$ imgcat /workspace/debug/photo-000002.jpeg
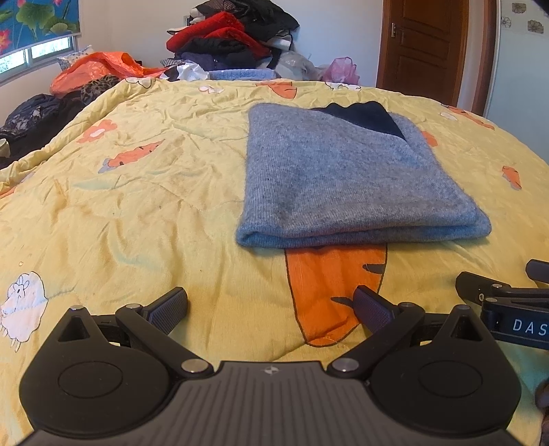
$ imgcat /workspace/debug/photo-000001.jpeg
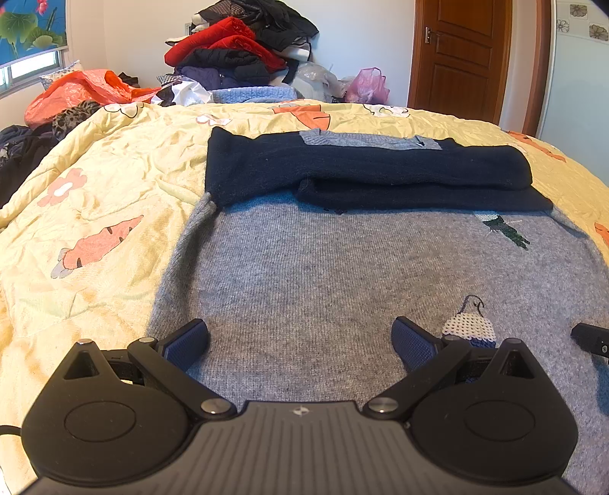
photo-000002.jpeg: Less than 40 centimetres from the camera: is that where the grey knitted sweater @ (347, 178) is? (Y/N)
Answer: Y
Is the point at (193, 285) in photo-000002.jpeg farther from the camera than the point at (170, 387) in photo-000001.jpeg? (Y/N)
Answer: Y
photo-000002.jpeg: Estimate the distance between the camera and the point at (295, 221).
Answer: 17.5 centimetres
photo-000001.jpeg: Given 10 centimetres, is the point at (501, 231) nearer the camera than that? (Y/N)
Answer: N
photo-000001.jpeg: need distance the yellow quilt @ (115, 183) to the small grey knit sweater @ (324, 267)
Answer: 27.8 centimetres
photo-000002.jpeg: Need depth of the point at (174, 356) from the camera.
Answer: 6.4 centimetres
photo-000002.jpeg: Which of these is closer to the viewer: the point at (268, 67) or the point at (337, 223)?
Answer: the point at (337, 223)
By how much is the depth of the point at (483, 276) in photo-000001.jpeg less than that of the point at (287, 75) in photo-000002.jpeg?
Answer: 142.2 centimetres
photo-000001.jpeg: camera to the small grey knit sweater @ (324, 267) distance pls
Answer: 17.9 centimetres
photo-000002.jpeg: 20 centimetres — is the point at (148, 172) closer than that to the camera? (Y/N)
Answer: N
